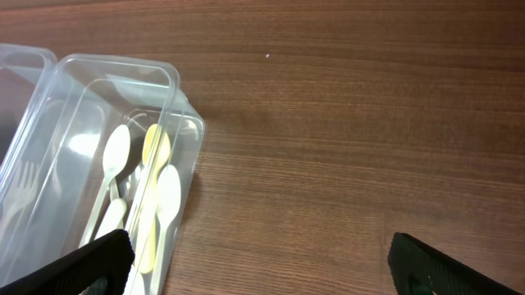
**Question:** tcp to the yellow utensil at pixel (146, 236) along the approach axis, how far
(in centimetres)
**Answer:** About 13.9 centimetres

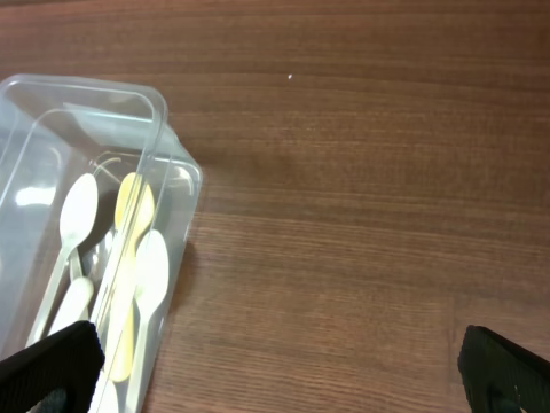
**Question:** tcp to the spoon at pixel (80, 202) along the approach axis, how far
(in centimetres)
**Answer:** About 20.5 centimetres

